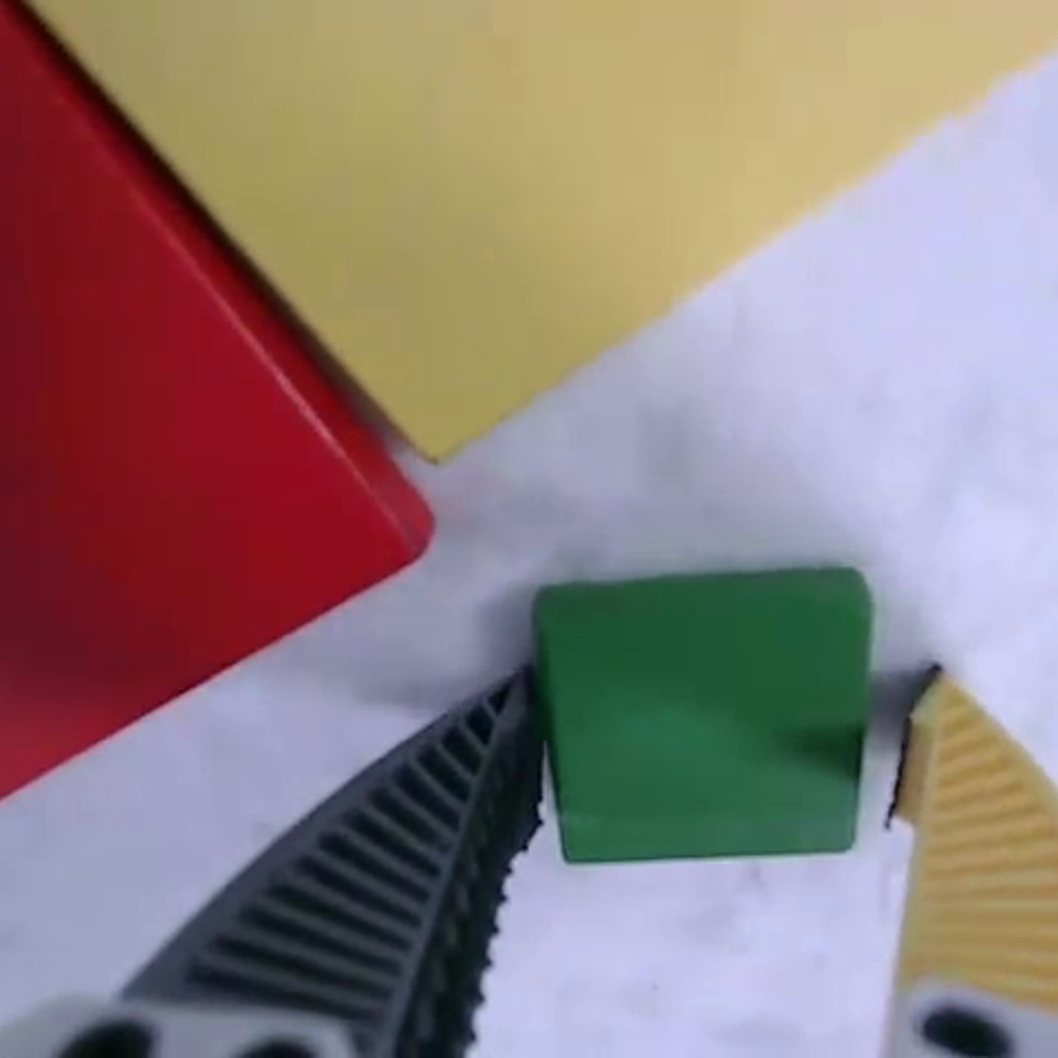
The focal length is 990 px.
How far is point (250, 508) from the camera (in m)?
0.097
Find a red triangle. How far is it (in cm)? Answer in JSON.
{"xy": [115, 441], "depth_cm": 9.4}
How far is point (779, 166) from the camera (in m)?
0.082
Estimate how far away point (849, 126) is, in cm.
8.0
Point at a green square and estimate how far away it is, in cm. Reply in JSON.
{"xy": [702, 710], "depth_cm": 10.9}
